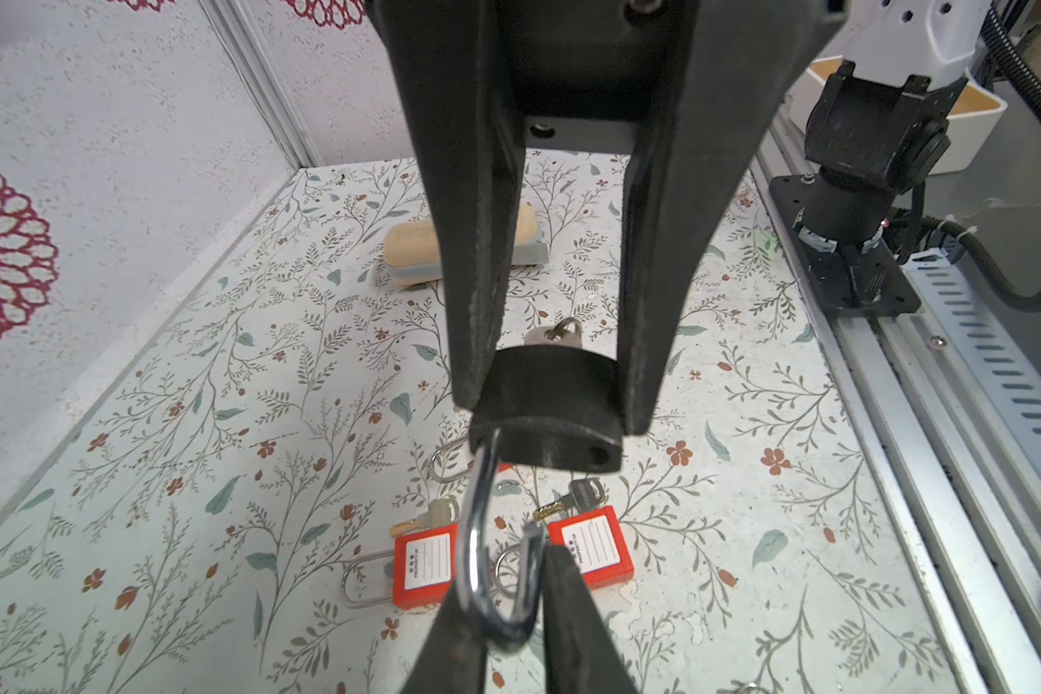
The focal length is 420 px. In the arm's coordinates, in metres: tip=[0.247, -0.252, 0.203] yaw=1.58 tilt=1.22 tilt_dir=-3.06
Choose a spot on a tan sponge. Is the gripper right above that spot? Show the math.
Tan sponge: pixel (406, 249)
Spot straight below the gripper: (511, 570)
Gap right in the picture ≈ -0.143 m
Gap up in the picture ≈ 0.344 m
Picture right, in the arm's axes = (cos(yaw), sin(yaw)) = (cos(1.58), sin(1.58)) = (-0.009, 1.000)
Picture up, in the arm's axes = (-sin(yaw), cos(yaw)) = (-1.000, -0.009)
Move = gap right * picture right + gap up * picture up = -0.143 * (-0.009, 1.000) + 0.344 * (-1.000, -0.009) = (-0.343, -0.146) m
New position = tip + move = (0.247, -0.252) + (-0.343, -0.146) = (-0.096, -0.398) m
Length of the move = sqrt((-0.343)^2 + (-0.146)^2) = 0.373 m
Lined up (within 0.02 m)? 0.373 >= 0.02, so no
